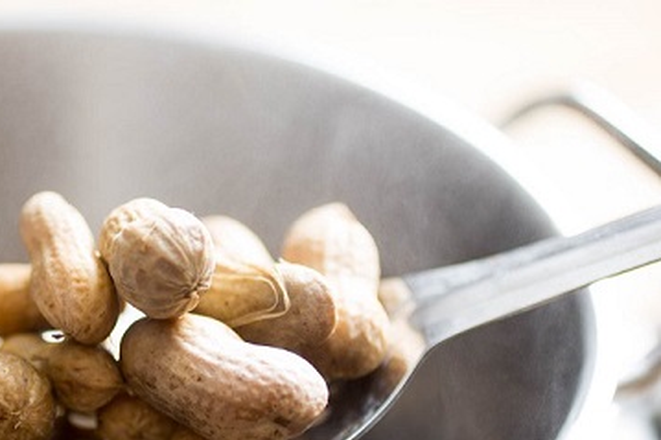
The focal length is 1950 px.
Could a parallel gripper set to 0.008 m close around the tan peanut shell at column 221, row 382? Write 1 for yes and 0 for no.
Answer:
0
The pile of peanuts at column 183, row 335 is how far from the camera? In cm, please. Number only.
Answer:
36.3
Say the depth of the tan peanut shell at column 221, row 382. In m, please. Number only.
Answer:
0.355
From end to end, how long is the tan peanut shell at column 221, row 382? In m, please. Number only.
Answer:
0.038
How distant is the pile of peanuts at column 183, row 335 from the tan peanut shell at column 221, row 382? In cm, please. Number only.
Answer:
1.4
